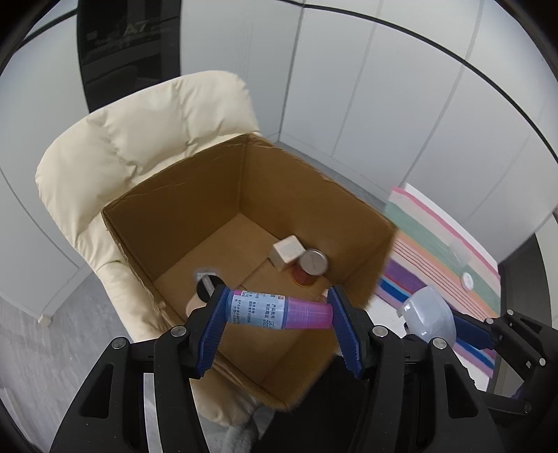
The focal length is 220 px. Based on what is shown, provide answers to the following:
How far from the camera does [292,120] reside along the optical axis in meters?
1.297

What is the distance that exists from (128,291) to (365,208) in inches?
14.97

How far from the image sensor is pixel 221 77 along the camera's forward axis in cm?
38.4

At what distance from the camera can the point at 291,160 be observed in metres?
0.328

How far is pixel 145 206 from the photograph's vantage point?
0.260 meters

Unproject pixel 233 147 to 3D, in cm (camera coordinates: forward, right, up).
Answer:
(34.1, -7.4, 15.1)

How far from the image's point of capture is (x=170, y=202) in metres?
0.301

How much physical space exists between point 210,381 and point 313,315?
22.2 cm

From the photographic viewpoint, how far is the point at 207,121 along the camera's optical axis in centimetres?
40.9

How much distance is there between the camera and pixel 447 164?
0.818 m

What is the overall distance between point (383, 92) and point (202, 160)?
1040 mm

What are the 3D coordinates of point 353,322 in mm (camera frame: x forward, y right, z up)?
(83, 33, -37)

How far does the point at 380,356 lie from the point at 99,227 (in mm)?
413

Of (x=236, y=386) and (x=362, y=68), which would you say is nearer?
(x=236, y=386)

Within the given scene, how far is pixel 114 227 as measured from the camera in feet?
0.745

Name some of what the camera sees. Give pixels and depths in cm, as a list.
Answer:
- box [243,223]: 49.0 cm
- cream chair [139,139]: 32.3 cm

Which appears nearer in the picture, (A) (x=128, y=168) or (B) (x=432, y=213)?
(A) (x=128, y=168)
